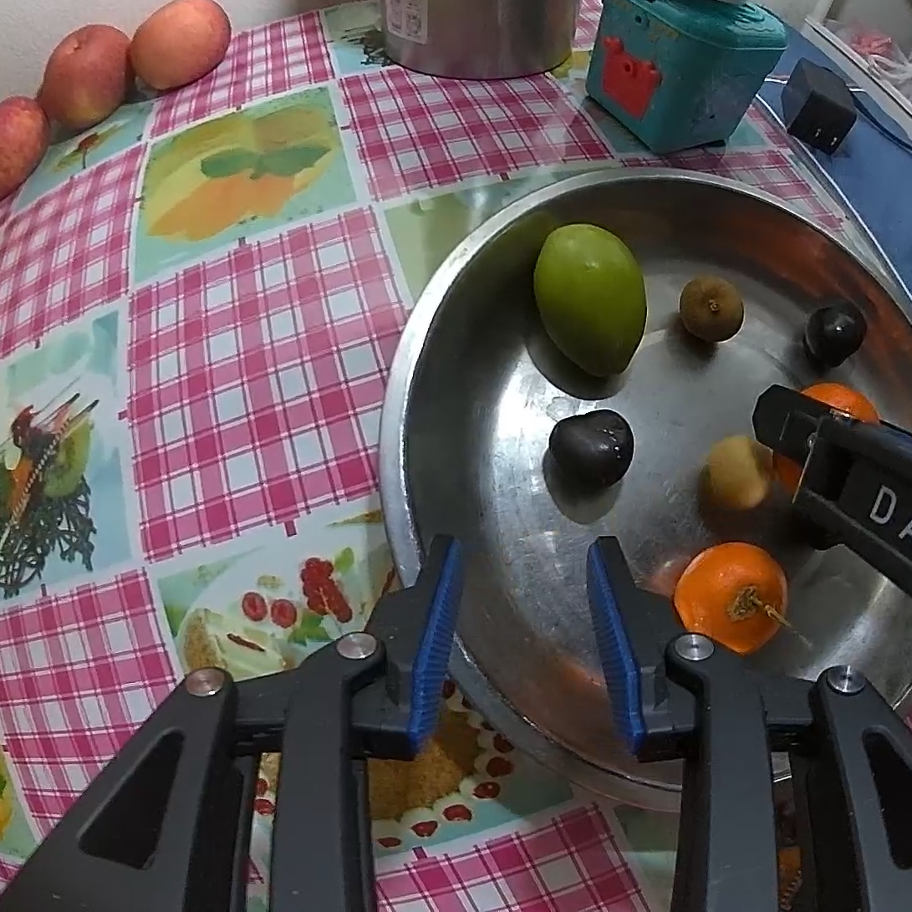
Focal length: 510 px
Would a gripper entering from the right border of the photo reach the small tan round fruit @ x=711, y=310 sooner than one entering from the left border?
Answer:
yes
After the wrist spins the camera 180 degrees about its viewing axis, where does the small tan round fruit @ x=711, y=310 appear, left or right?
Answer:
left
